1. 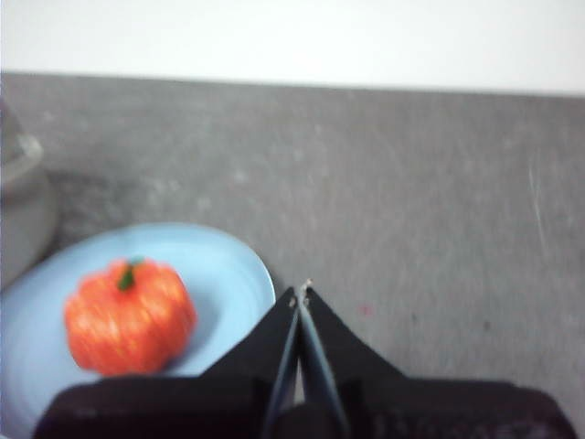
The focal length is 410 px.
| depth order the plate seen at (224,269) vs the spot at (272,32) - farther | the spot at (272,32) |
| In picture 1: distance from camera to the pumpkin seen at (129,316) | 248 mm |
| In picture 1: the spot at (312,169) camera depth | 493 mm |
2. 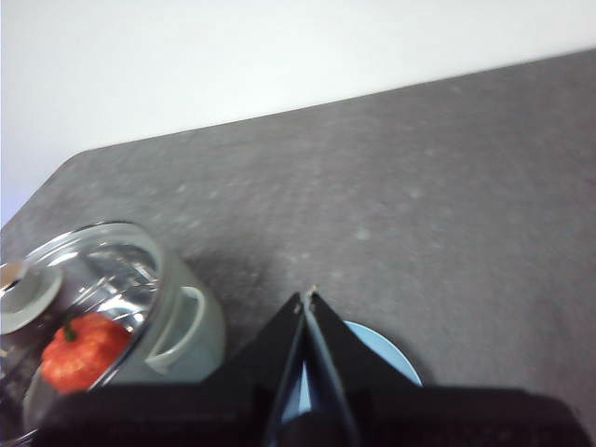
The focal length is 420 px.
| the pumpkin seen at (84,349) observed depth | 381 mm |
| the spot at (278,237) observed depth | 555 mm |
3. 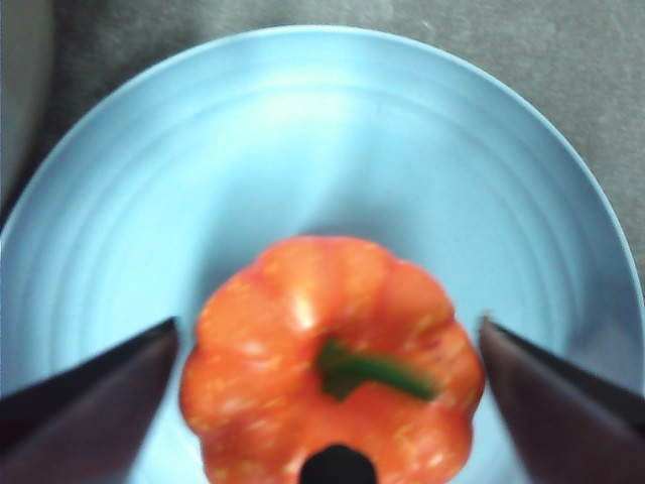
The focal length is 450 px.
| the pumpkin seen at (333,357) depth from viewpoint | 102 mm |
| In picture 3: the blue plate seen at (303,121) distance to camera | 166 mm |
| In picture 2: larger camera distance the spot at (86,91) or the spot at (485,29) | the spot at (86,91) |
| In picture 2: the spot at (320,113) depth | 745 mm |
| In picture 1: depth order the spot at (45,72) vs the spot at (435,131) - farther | the spot at (45,72) |
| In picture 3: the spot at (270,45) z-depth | 150 mm |
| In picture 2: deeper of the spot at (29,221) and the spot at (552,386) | the spot at (29,221) |
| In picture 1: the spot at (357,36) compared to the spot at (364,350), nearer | the spot at (364,350) |
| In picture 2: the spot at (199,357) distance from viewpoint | 371 mm |
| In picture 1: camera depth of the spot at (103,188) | 462 mm |
